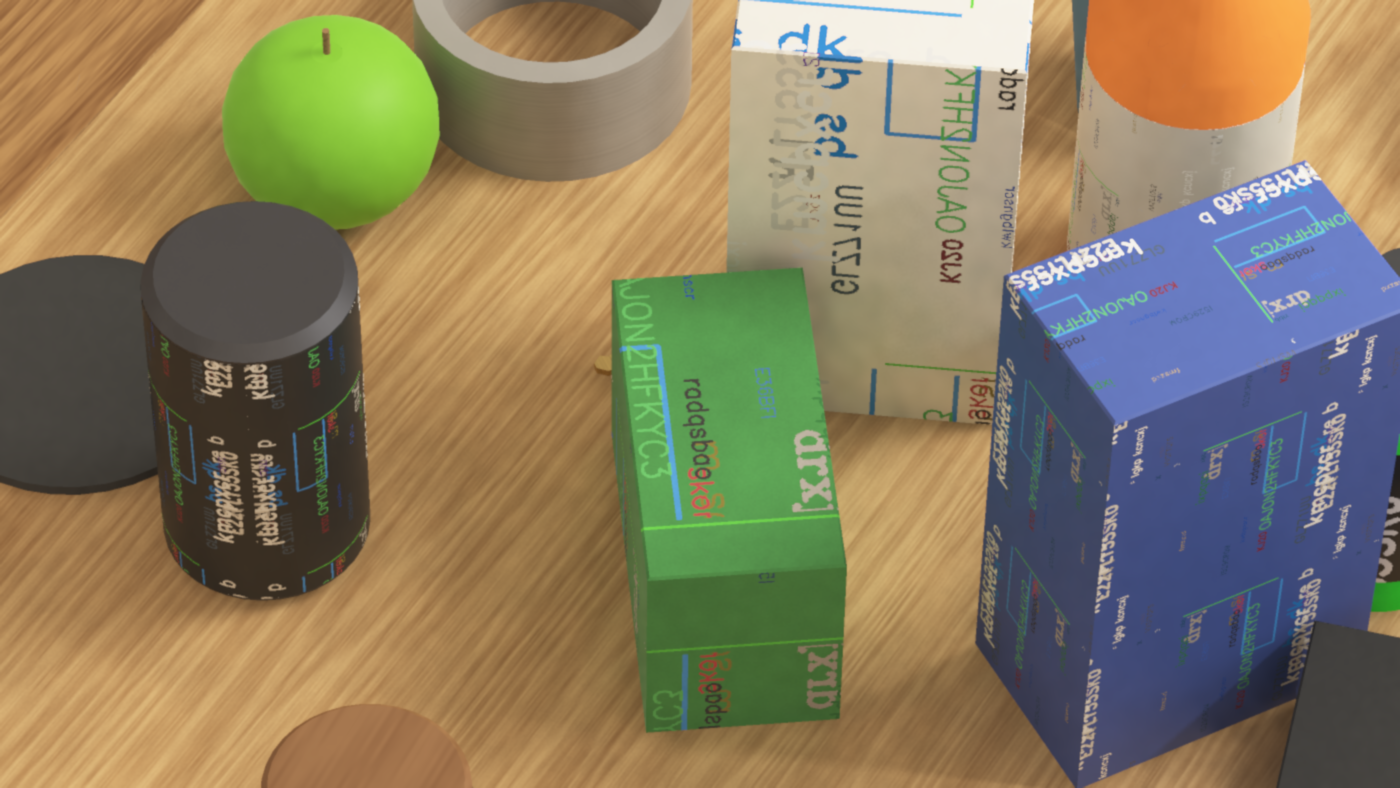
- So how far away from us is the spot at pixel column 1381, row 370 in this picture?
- 1.65 m.
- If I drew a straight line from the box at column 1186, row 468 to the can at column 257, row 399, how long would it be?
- 0.28 m.
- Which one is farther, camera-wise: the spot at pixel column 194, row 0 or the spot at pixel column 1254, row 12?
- The spot at pixel column 194, row 0.
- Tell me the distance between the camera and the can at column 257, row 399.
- 1.70 m.
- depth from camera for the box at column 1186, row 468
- 1.64 m.
